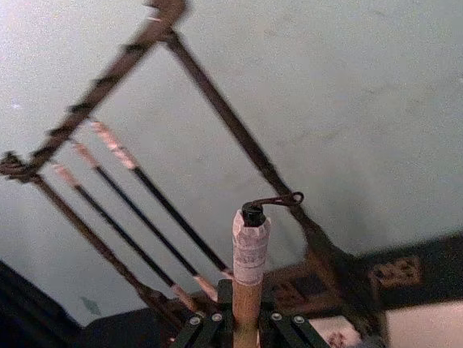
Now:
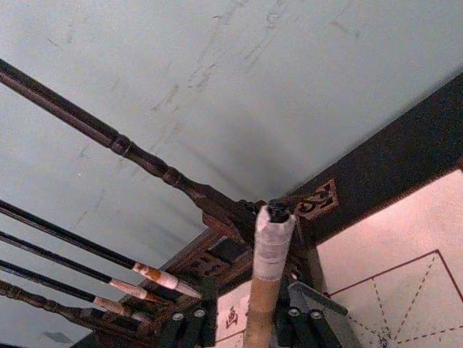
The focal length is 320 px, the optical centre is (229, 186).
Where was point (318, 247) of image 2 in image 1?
[389, 314]
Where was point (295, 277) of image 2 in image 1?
[367, 332]
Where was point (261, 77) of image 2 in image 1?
[384, 148]
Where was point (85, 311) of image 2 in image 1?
[154, 293]
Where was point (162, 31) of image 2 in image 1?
[316, 87]
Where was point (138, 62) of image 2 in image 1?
[284, 104]
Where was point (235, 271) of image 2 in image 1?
[307, 307]
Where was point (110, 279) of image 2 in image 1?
[195, 274]
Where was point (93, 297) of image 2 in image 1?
[172, 283]
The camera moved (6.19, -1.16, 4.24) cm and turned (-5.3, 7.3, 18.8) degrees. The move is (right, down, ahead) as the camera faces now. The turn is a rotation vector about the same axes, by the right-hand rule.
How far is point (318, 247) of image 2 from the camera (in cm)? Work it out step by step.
Match in image 1: (389, 314)
Lens distortion: small
Without the rotation = (389, 314) rotated by (5.3, -7.3, -18.8) degrees = (363, 228)
Parallax in x = 363 − 318 = 45 px
Pixels from centre = 363 − 229 = 134 px
Depth = (focal length × move right − pixels from centre × move ahead) ÷ parallax = (320 × 6.19 − 134 × 4.24) ÷ 45 = (1980.8 − 568.16) ÷ 45 = 1412.64 ÷ 45 = 31.4 cm
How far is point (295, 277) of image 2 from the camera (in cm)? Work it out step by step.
Match in image 1: (367, 332)
Lens distortion: small
Without the rotation = (367, 332) rotated by (5.3, -7.3, -18.8) degrees = (350, 251)
Parallax in x = 350 − 295 = 55 px
Pixels from centre = 350 − 229 = 121 px
Depth = (focal length × move right − pixels from centre × move ahead) ÷ parallax = (320 × 6.19 − 121 × 4.24) ÷ 55 = (1980.8 − 513.04) ÷ 55 = 1467.76 ÷ 55 = 26.7 cm
